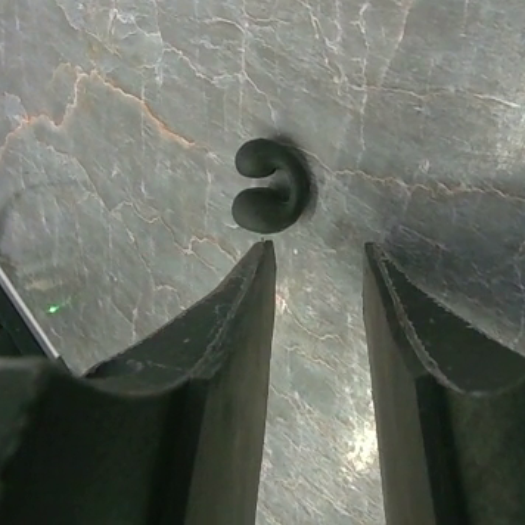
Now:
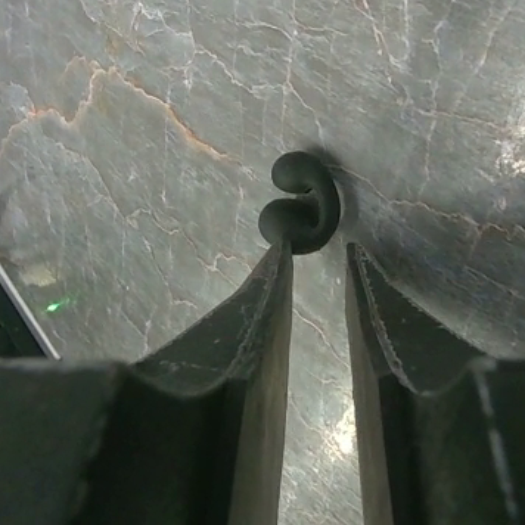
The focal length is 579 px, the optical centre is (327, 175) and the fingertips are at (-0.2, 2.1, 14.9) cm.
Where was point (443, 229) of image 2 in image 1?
[379, 193]
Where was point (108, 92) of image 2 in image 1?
[91, 94]
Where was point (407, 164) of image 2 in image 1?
[346, 136]
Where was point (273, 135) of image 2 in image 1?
[233, 120]
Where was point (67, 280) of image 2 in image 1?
[62, 278]
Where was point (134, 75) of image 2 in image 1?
[113, 76]
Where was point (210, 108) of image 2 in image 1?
[178, 101]
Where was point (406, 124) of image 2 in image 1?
[342, 100]
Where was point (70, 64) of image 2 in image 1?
[56, 70]
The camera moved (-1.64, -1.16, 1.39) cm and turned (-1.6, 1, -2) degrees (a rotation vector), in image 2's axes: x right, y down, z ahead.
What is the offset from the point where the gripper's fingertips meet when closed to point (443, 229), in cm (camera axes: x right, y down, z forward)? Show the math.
In image 1: (379, 193)
Lens distortion: small
With the camera's turn undone = (379, 193) rotated by (1.6, -1, 2) degrees = (368, 178)
Shift in x = 368 - 443 = -75 px
Pixels from centre = 368 - 327 = 41 px
Depth = (focal length * move right - pixels from centre * move ahead) / shift = (579 * (-1.64) - 41 * 1.39) / (-75) = (-949.56 - 56.99) / (-75) = -1006.55 / (-75) = 13.4 cm
Right of the camera = (x - centre x) * depth / focal length = (443 - 327) * 13.4 / 579 = 2.7 cm
Down from the camera = (y - centre y) * depth / focal length = (229 - 175) * 13.4 / 579 = 1.2 cm
Offset = (right, down, depth) - fingertips = (2.7, 1.2, 13.4) - (-0.2, 2.1, 14.9) = (2.9, -0.9, -1.5) cm
Between the fingers? maybe
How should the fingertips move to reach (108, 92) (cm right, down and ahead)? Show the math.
In image 1: (91, 94)
Lens distortion: small
With the camera's turn undone = (91, 94) rotated by (1.6, -1, 2) degrees = (81, 68)
Shift in x = 81 - 108 = -27 px
Pixels from centre = 81 - 327 = -246 px
Depth = (focal length * move right - pixels from centre * move ahead) / shift = (579 * (-1.64) - (-246) * 1.39) / (-27) = (-949.56 - (-341.94)) / (-27) = -607.62 / (-27) = 22.5 cm
Right of the camera = (x - centre x) * depth / focal length = (108 - 327) * 22.5 / 579 = -8.5 cm
Down from the camera = (y - centre y) * depth / focal length = (92 - 175) * 22.5 / 579 = -3.2 cm
Offset = (right, down, depth) - fingertips = (-8.5, -3.2, 22.5) - (-0.2, 2.1, 14.9) = (-8.3, -5.3, 7.6) cm
Between the fingers? no
